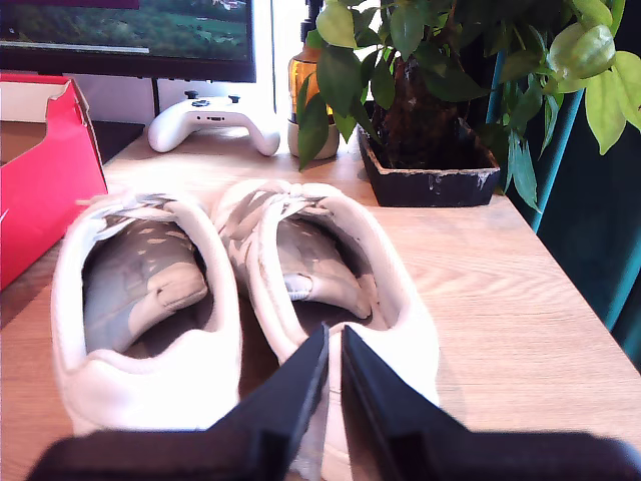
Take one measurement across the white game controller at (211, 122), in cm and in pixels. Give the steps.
True size ≈ 15.0 cm
Edges: (153, 121), (279, 125)
Apparent size = √((279 − 153)² + (125 − 121)²) = 126 px
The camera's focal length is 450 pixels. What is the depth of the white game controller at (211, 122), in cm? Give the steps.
Distance = focal length × true size / apparent size = 450 × 15.0 / 126 = 53.6 cm
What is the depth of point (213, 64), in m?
0.415
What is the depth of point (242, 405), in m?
0.086
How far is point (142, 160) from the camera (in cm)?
53.1
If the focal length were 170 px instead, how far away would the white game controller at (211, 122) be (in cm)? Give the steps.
Distance = focal length × true size / apparent size = 170 × 15.0 / 126 = 20.2 cm
